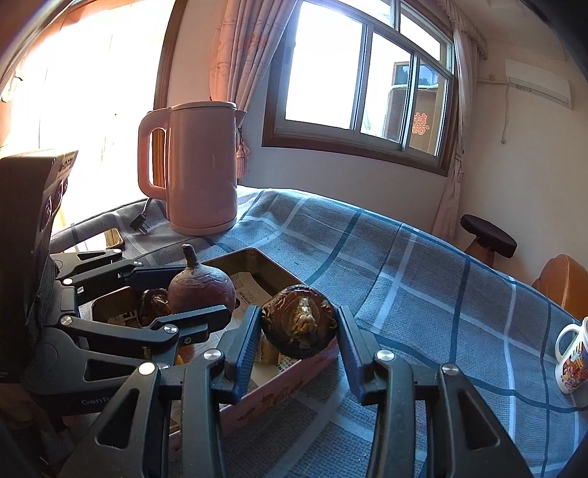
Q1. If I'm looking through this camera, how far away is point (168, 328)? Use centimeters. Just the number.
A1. 9.9

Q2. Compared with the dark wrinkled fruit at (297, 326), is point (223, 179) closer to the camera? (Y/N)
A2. N

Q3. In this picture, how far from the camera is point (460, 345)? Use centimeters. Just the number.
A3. 20.5

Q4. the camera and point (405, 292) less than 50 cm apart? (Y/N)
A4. Y

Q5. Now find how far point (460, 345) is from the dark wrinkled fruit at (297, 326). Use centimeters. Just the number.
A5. 23.9

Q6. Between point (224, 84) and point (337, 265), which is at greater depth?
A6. point (224, 84)

